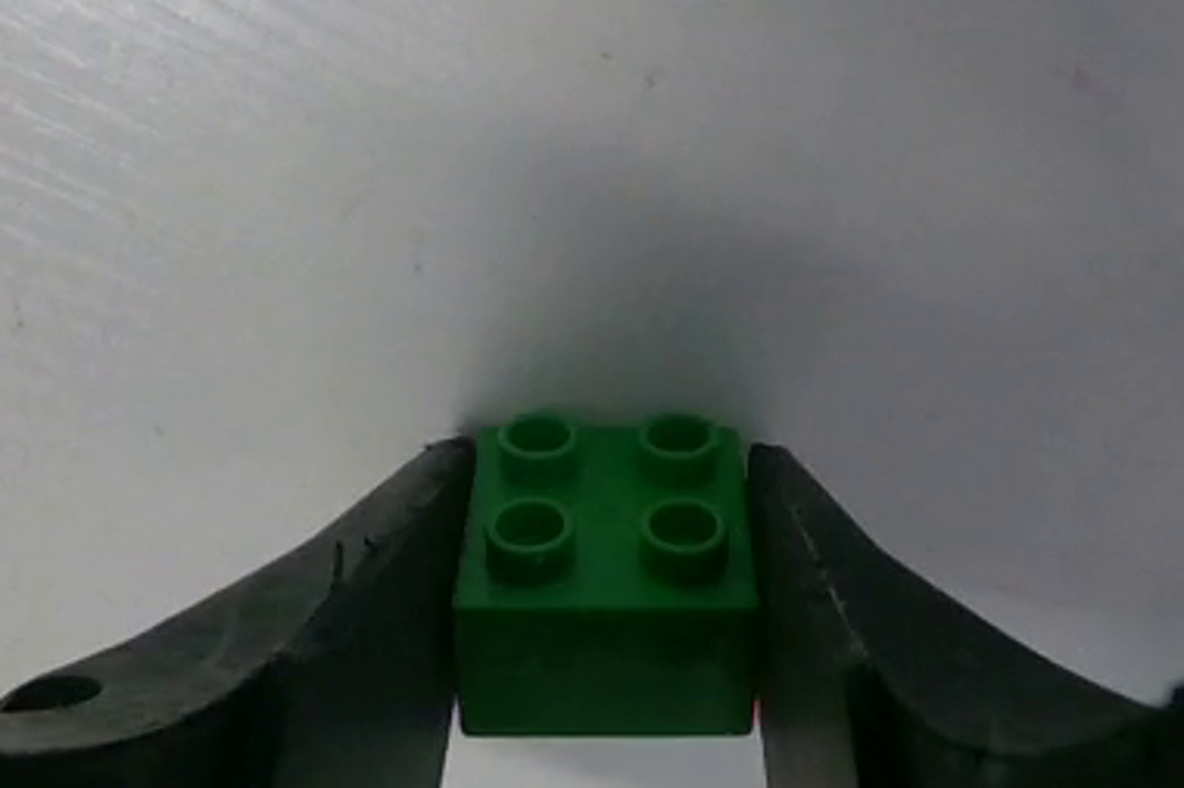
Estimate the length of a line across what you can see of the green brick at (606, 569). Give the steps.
True span ≈ 3.5 cm
Endpoints: (606, 428), (606, 733)
Span in pixels = 733 - 428 = 305 px
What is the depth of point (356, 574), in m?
0.100
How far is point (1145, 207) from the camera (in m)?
0.136
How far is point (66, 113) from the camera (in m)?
0.127
